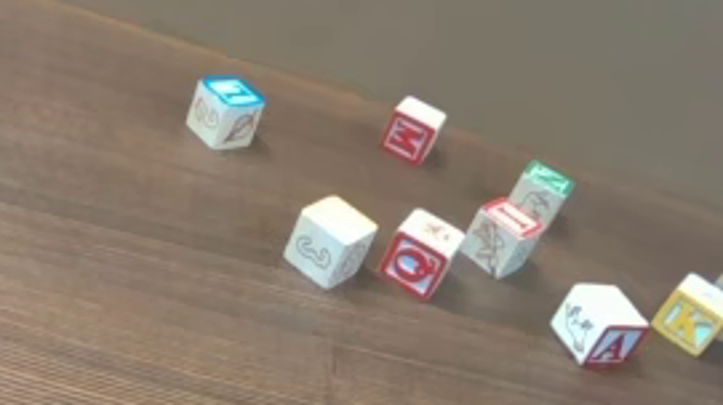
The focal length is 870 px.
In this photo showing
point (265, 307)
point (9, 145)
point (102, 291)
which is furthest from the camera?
point (9, 145)

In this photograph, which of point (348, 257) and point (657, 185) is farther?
point (657, 185)

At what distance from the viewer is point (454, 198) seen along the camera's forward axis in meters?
0.559

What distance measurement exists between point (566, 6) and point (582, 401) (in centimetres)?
30.1

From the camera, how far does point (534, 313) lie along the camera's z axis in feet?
1.579

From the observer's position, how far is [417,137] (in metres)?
0.571

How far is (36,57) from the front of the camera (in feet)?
1.669

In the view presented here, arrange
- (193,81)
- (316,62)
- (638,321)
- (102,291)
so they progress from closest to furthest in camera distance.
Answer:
(102,291), (638,321), (193,81), (316,62)

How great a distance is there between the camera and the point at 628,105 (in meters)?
0.662

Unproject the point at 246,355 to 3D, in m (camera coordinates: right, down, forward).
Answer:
(-0.049, 0.064, 0.365)

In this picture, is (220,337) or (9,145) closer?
(220,337)

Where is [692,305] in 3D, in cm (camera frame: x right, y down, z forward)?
(18.1, 5.6, 50.2)

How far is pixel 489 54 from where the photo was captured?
0.633 metres

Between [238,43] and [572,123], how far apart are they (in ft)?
0.843

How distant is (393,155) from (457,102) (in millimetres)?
100

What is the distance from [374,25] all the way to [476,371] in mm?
289

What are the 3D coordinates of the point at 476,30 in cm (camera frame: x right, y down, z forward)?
(8.0, -12.3, 62.2)

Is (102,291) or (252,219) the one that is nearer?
(102,291)

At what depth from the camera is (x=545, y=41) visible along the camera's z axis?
2.069 ft

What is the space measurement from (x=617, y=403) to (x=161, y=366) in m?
0.228

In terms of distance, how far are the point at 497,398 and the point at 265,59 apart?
1.045 feet

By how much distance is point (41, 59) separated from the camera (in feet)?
1.667

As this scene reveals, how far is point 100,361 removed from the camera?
0.331 meters
